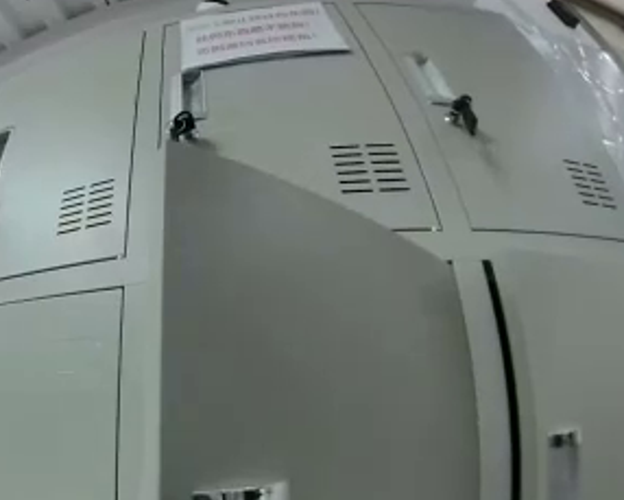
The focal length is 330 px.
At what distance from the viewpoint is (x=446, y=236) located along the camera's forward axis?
323mm

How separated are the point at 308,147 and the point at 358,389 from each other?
0.27m

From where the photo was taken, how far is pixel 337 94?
40.1 cm

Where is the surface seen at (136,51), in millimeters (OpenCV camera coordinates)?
(-228, -316, 444)

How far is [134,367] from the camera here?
0.23m

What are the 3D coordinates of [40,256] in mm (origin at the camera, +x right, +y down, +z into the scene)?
(-274, -11, 270)

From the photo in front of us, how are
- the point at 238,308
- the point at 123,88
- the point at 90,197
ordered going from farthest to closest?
the point at 123,88
the point at 90,197
the point at 238,308

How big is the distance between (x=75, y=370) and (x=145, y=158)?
0.24m

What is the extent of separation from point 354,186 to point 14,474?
42.2 cm

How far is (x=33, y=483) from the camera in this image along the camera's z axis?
0.16 metres

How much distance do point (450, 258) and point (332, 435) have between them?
8.77 inches

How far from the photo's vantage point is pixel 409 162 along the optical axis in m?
0.36

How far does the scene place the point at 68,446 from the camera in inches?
7.32

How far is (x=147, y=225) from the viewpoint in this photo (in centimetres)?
29.5

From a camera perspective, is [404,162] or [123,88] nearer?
[404,162]

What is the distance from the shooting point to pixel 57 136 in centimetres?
35.6

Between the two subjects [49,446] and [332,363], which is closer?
[332,363]

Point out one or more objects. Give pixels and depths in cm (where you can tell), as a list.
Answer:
- locker door [319, 363]: 14.1 cm
- paper notice [262, 27]
